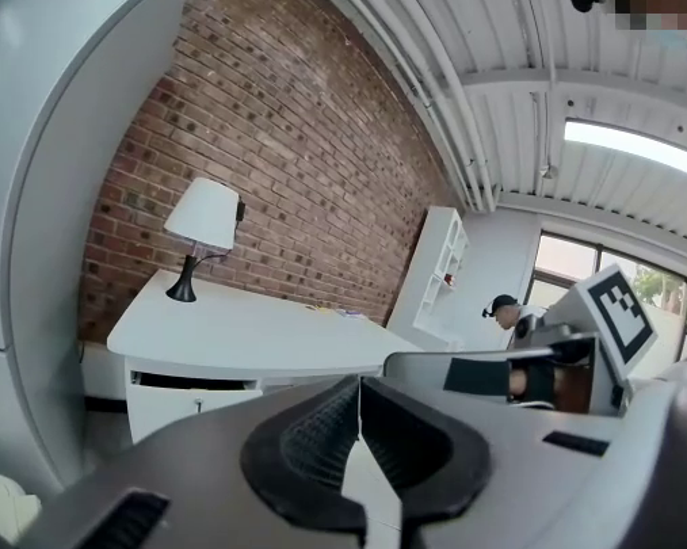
Q: 30 cm: is the desk @ (248,334) farther than that from the camera?
Options: Yes | No
A: Yes
Q: Is the spot at pixel (472,304) farther from the camera than the spot at pixel (220,347), or is it the other way around?
Options: the spot at pixel (220,347) | the spot at pixel (472,304)
A: the spot at pixel (472,304)
Q: Is the spot at pixel (338,349) in front of the spot at pixel (331,170), as seen from the camera?
Options: Yes | No
A: Yes
Q: closer to camera: the spot at pixel (396,176) or the spot at pixel (212,118)?
Options: the spot at pixel (212,118) | the spot at pixel (396,176)
A: the spot at pixel (212,118)
Q: How far away does the spot at pixel (334,91) sit from the point where this was shot?
Options: 98.7 cm | 853.4 cm | 202.6 cm | 415.8 cm
A: 98.7 cm
